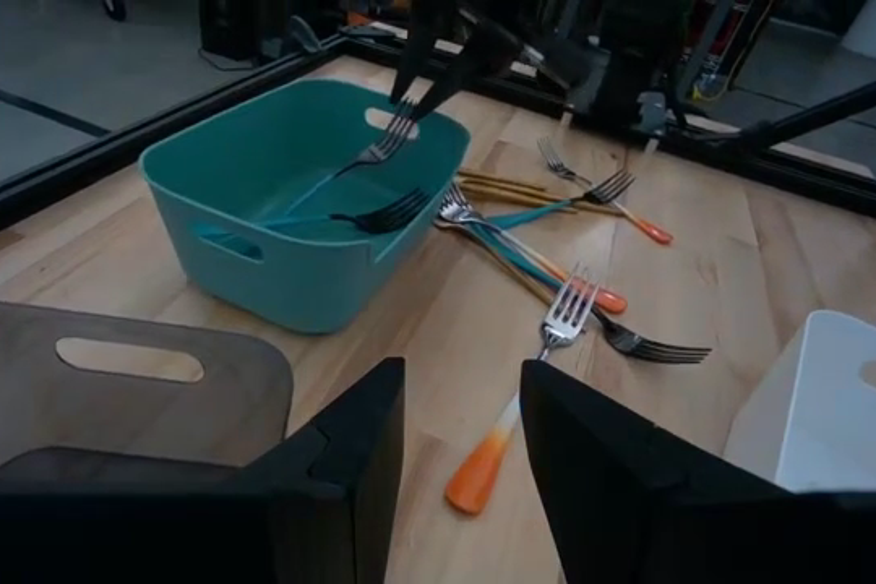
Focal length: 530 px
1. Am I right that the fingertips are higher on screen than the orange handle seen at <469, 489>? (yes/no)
Yes.
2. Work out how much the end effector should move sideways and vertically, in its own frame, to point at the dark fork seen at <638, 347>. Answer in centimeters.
right by 13, then down by 10
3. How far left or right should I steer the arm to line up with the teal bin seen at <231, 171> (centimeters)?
left by 14
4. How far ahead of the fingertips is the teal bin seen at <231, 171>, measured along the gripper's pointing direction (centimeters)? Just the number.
27
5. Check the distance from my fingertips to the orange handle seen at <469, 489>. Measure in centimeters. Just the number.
17
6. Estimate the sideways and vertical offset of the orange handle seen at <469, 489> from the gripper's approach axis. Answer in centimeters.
right by 1, then down by 12
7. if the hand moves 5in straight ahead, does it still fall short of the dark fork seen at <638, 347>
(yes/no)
Yes.
